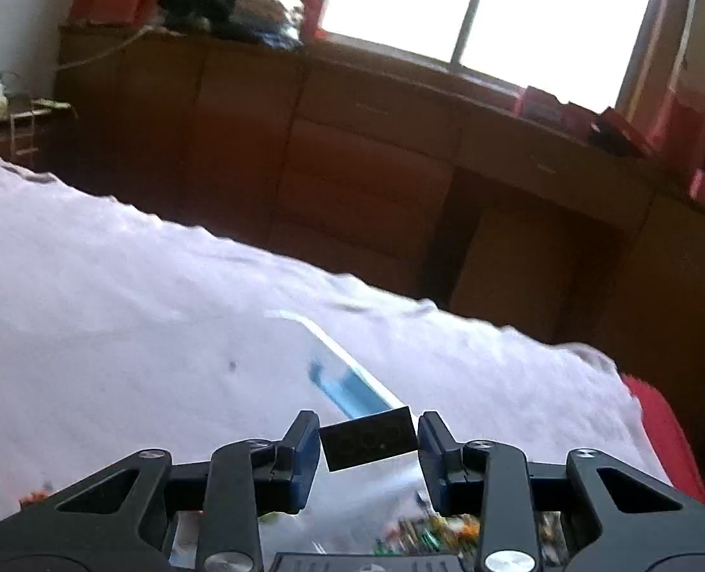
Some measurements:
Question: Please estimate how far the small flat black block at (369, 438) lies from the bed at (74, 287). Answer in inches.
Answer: 22.2 inches

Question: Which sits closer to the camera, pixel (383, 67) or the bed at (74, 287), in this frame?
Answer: the bed at (74, 287)

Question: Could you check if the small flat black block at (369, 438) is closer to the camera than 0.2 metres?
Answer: yes

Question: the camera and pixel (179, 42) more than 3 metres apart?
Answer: no

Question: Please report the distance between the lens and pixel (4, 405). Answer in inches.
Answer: 13.9 inches

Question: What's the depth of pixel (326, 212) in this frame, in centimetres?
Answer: 151.5 centimetres

